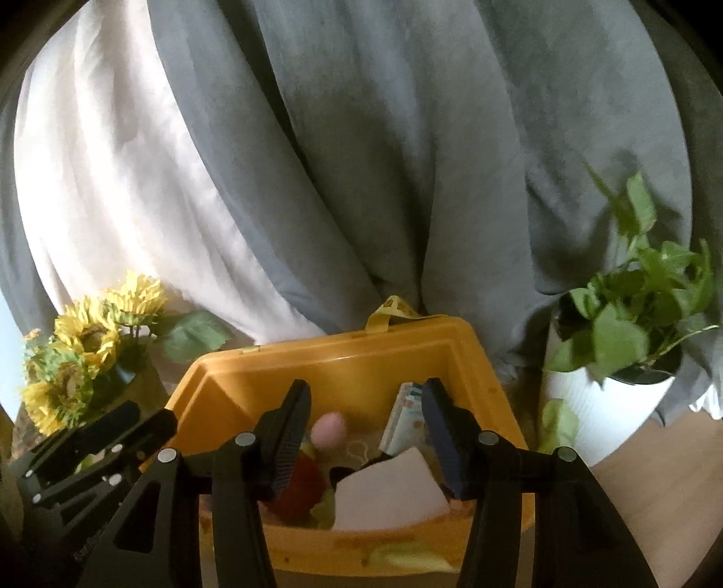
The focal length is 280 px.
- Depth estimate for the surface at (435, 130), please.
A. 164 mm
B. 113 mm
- A. 164 mm
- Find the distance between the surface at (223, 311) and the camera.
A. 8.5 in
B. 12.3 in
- B. 12.3 in
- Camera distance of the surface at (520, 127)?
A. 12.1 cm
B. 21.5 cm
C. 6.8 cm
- B. 21.5 cm
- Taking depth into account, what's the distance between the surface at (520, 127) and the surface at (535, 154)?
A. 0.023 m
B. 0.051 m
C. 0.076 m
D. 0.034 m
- D. 0.034 m
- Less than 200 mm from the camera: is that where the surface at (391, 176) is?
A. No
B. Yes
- A. No
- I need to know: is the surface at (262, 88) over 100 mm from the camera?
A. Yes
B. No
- A. Yes
